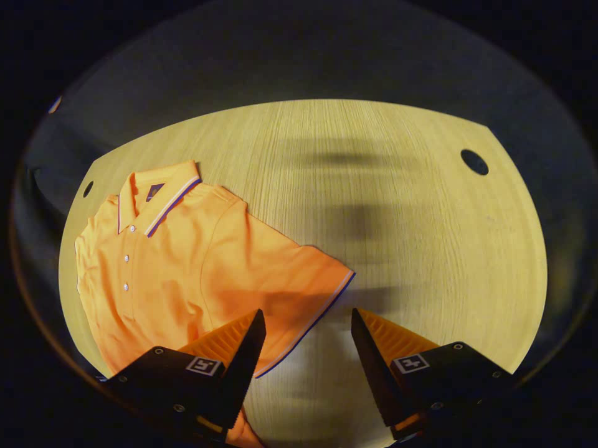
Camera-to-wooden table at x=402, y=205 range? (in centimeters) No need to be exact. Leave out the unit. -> 17
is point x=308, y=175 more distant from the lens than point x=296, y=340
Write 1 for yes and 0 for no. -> 1
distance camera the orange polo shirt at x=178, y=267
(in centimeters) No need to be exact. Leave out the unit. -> 17
